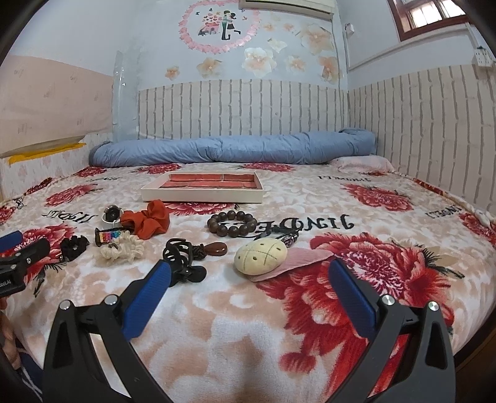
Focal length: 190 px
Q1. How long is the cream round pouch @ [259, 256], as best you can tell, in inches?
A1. 2.4

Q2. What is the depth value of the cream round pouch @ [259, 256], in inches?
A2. 7.7

